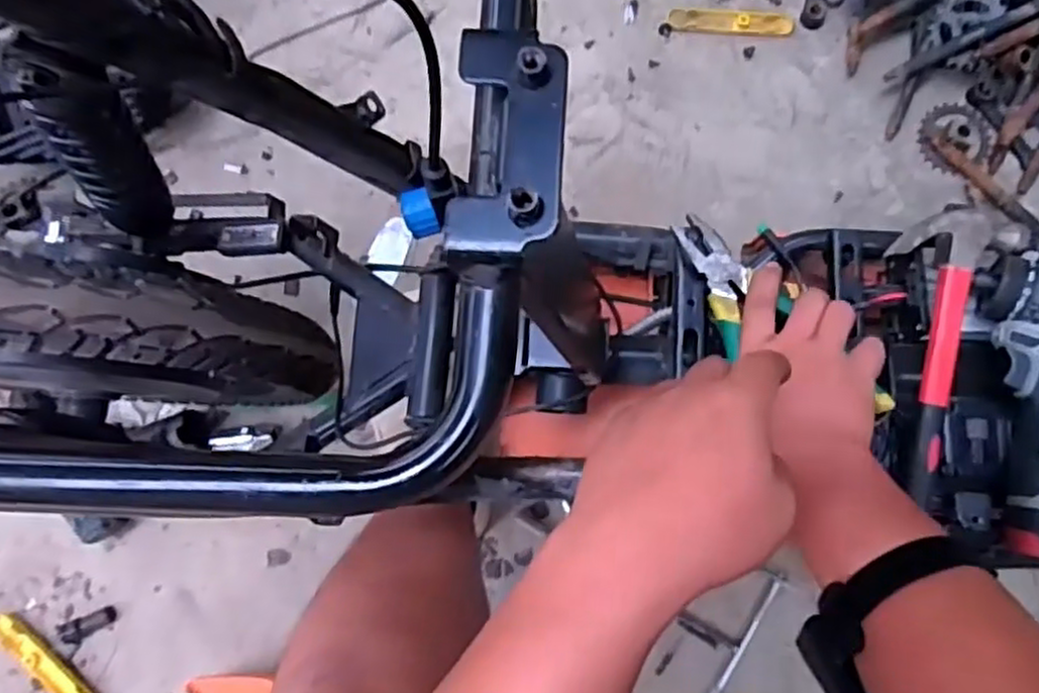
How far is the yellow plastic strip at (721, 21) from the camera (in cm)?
91.0
